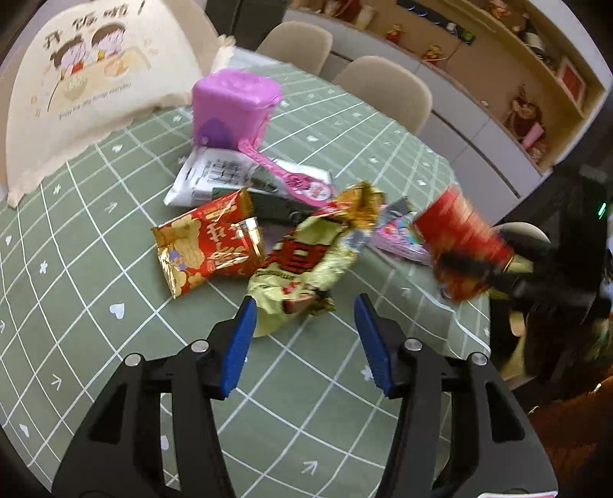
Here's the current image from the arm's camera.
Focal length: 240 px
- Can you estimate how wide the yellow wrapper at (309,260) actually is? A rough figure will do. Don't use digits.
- Forty-eight millimetres.
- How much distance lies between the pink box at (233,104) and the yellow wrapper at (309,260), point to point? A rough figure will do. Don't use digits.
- One hundred fifty-four millimetres.
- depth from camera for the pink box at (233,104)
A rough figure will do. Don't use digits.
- One hundred seventy-nine millimetres.
